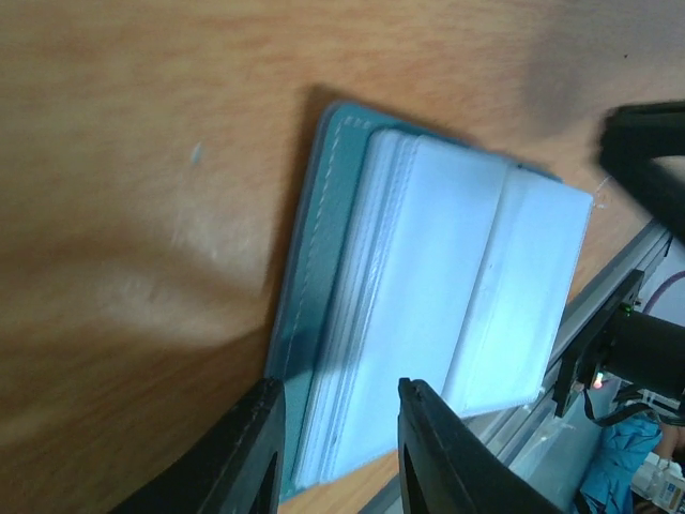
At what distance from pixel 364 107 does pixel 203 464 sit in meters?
0.073

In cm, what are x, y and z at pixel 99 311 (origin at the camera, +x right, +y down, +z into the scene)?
(-3.9, 0.9, 6.8)

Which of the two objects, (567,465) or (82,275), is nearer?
(82,275)

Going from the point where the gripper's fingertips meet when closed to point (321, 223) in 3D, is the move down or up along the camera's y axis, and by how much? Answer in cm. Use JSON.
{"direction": "up", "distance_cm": 4.0}

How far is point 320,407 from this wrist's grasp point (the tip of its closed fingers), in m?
0.016

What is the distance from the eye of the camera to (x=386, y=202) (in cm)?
9.8

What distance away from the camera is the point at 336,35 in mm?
84

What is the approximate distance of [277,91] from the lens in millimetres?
79

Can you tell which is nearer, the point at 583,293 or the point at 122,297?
the point at 122,297

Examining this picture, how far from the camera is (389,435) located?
133mm

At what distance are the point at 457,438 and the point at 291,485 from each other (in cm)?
6.7

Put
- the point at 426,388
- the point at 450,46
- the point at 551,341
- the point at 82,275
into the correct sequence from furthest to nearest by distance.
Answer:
the point at 551,341 → the point at 450,46 → the point at 426,388 → the point at 82,275

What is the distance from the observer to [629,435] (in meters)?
0.657

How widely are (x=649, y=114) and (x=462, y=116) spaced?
5.5 cm

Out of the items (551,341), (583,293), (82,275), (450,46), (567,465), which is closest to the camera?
(82,275)

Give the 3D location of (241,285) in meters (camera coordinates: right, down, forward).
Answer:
(-0.020, 0.007, 0.087)

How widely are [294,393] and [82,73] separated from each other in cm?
7.9

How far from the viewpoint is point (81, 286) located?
6.5 centimetres

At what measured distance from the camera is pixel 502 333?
0.161 m

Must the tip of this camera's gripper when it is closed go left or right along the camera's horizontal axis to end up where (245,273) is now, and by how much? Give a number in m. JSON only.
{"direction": "left", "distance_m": 0.020}

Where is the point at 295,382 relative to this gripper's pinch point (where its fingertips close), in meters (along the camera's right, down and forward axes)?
(-0.011, -0.002, 0.006)

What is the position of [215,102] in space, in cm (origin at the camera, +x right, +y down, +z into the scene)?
(-2.1, -2.6, 7.1)

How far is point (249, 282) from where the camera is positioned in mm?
88

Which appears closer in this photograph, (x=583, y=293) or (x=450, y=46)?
(x=450, y=46)

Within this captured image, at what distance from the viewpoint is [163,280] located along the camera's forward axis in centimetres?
7.4

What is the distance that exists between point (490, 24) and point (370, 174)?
67mm

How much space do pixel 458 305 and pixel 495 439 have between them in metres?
0.169
